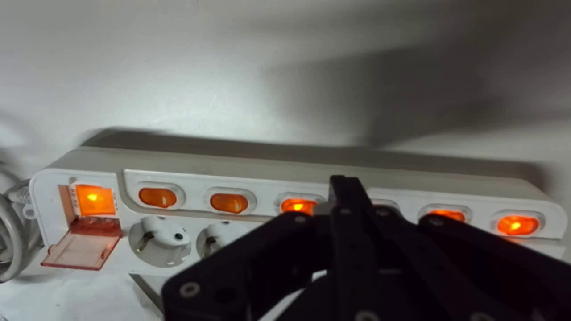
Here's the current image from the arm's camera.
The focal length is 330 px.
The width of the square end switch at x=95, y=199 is 2.3 centimetres.
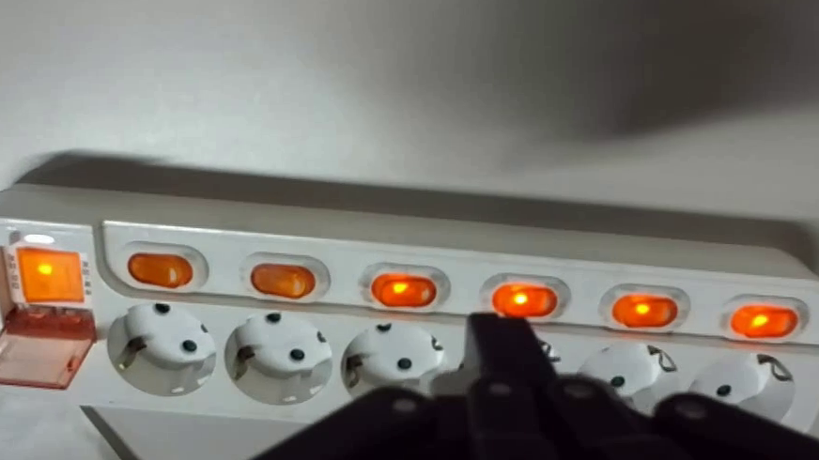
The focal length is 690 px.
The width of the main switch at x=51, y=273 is 2.2 centimetres.
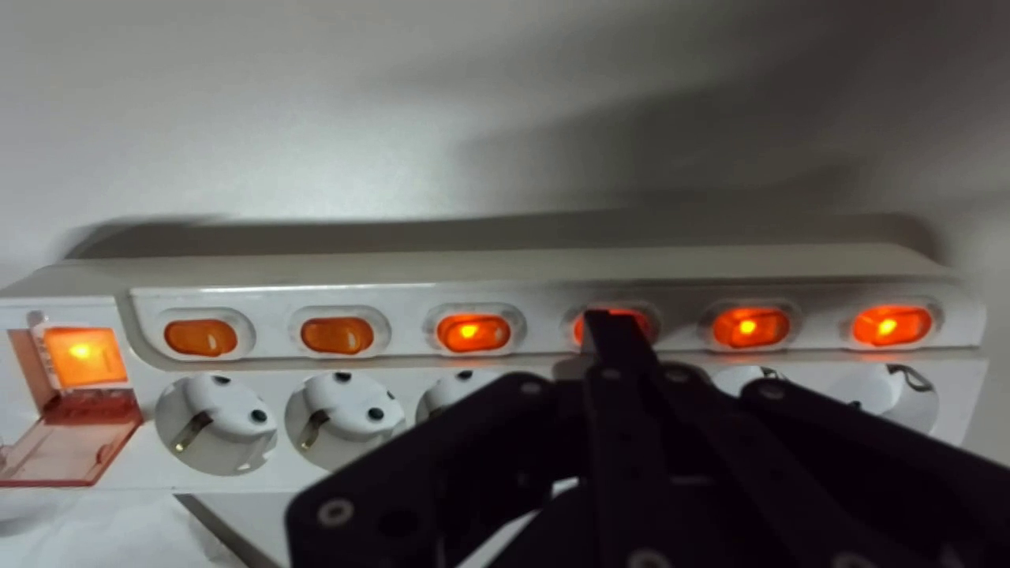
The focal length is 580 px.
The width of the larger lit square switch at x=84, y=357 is 2.3 centimetres.
